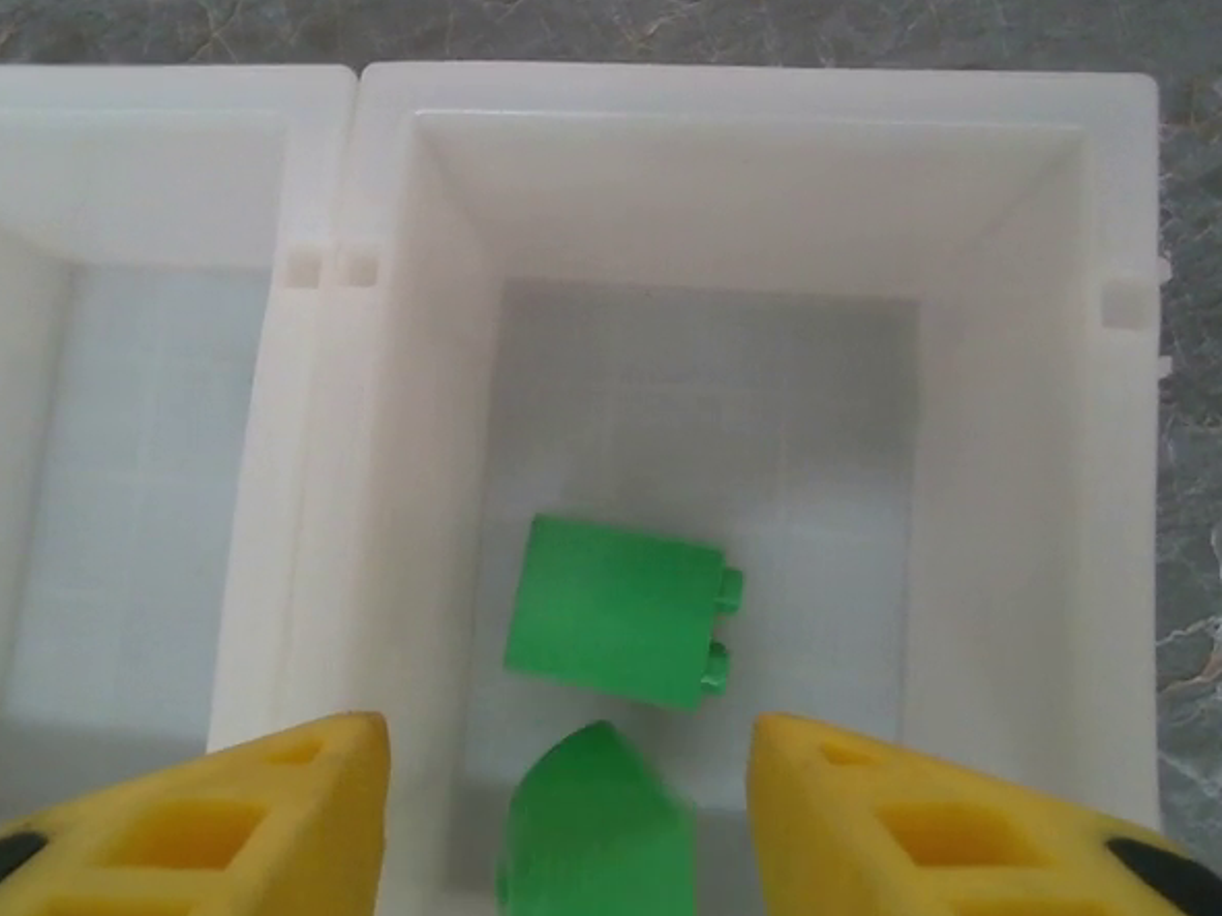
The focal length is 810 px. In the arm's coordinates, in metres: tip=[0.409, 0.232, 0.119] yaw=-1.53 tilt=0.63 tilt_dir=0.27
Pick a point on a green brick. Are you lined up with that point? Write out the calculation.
Green brick: at (617, 608)
Going straight down, the gripper lands at: (624, 682)
Gap right in the image: about -0.001 m
Gap up in the image: about 0.014 m
Image right, in the arm's axes = (cos(yaw), sin(yaw)) = (cos(-1.53), sin(-1.53)) = (0.041, -0.999)
Image up, in the arm's axes = (-sin(yaw), cos(yaw)) = (0.999, 0.041)
Move = gap right * image right + gap up * image up = -0.001 * (0.041, -0.999) + 0.014 * (0.999, 0.041) = (0.014, 0.002) m
Target = tip + move = (0.409, 0.232) + (0.014, 0.002) = (0.423, 0.234) m
Length of the move = sqrt(0.014^2 + 0.002^2) = 0.014 m
Lined up (within 0.02 m)? 0.014 < 0.02, so yes
